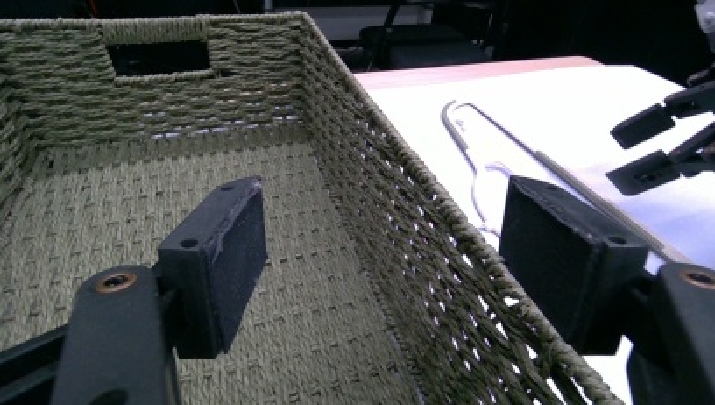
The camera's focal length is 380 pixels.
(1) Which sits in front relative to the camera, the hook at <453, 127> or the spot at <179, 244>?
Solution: the spot at <179, 244>
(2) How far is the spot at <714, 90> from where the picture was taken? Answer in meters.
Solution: 0.271 m
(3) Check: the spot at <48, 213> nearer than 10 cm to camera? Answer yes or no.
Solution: no
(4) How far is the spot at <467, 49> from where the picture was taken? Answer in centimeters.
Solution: 127.0 cm
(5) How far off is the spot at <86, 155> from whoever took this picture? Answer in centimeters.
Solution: 35.0 cm
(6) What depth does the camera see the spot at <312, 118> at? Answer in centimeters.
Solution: 37.2 cm
